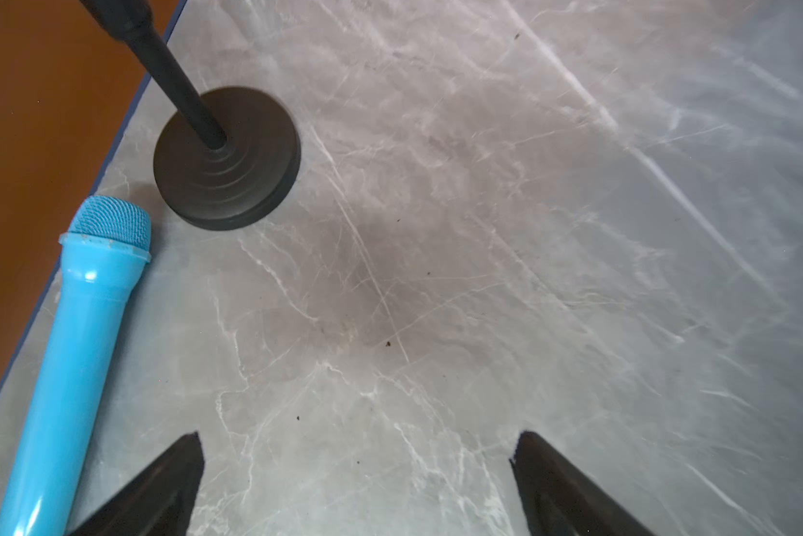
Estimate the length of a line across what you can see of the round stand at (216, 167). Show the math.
Actual size ≈ 11.1 cm
Endpoints: (167, 203), (288, 115)
Size in pixels = sqrt((288 - 167)^2 + (203 - 115)^2) = 150 px
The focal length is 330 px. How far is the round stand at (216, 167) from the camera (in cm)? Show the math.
Distance = focal length * actual size / size in pixels = 330 * 11.1 / 150 = 24.4 cm
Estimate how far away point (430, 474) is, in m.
0.194
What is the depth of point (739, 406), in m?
0.191
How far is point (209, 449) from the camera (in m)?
0.208
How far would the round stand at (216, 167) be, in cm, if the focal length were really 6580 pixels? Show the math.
Distance = focal length * actual size / size in pixels = 6580 * 11.1 / 150 = 486.9 cm
